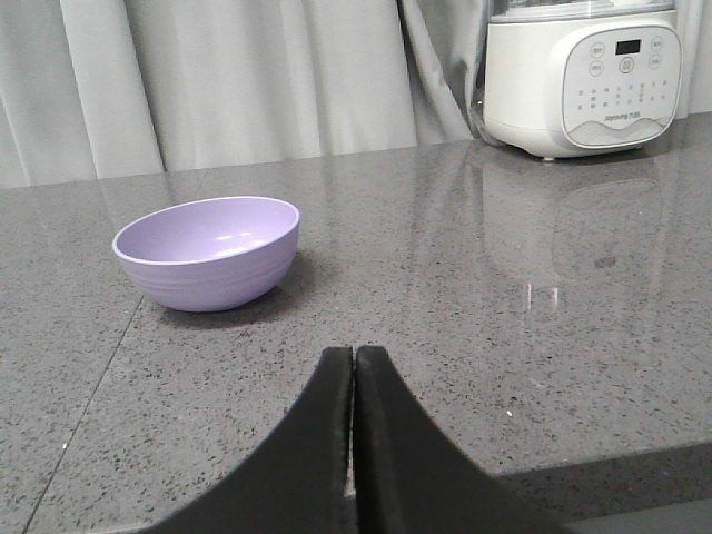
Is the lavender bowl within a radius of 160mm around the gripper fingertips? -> No
